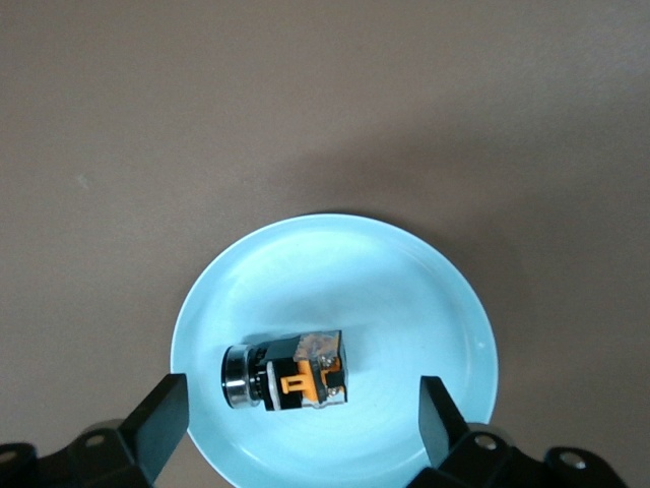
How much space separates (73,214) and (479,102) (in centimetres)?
24.4

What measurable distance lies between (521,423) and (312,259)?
16.4cm

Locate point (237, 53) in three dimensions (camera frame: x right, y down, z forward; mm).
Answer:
(-50, -107, 216)

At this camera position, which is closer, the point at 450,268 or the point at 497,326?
the point at 450,268

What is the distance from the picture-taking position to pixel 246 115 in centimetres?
22.1

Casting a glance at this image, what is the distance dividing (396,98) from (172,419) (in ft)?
0.611

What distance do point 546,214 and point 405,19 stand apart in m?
0.132

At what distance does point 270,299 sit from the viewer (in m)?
0.231

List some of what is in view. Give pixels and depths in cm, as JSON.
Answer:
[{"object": "plate", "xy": [406, 286], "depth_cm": 22.5}, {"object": "switch", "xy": [286, 373], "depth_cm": 20.6}]

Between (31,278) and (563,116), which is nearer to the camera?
(563,116)

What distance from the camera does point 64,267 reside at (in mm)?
240

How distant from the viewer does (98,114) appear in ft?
0.738

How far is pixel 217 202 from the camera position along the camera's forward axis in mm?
229

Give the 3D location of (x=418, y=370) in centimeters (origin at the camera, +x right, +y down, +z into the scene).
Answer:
(5.4, 7.2, 23.3)

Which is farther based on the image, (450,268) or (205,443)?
(205,443)

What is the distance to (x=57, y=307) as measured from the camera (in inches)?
9.63

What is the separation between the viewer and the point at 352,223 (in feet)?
0.694

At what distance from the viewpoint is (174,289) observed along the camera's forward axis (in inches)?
9.41
